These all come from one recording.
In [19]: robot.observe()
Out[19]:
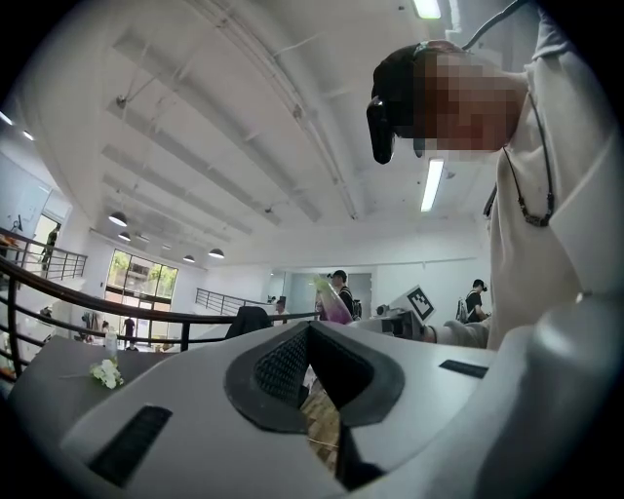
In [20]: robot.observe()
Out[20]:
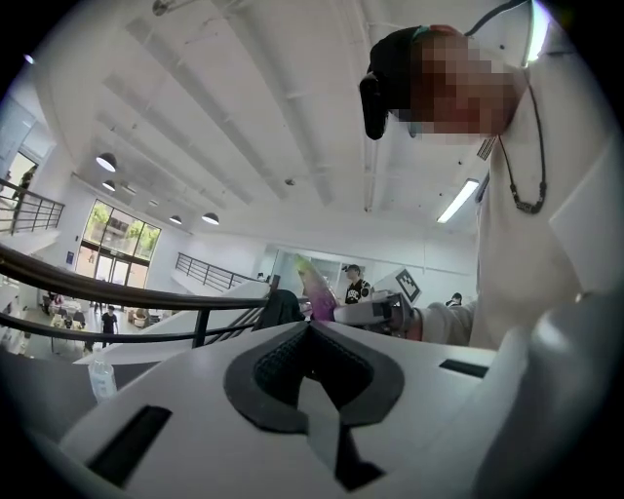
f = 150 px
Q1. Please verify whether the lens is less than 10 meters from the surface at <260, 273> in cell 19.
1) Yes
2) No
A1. 1

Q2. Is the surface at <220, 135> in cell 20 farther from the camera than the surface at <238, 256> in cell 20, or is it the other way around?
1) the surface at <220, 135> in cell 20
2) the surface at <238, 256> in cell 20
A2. 2

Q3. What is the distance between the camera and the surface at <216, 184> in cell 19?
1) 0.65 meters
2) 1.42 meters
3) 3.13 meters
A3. 3

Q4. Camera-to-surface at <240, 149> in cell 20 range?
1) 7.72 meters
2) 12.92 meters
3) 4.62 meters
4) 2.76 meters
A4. 4

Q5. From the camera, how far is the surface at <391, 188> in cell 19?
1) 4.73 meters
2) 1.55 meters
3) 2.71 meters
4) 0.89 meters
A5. 3

